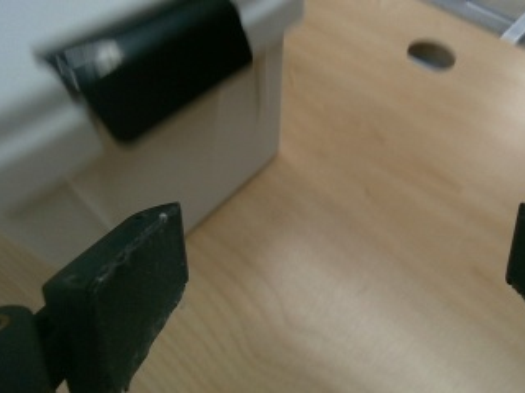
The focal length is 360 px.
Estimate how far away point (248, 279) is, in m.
0.220
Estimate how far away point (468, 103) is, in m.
0.318
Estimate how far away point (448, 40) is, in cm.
36.6
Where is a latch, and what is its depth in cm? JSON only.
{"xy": [159, 67], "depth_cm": 12.7}
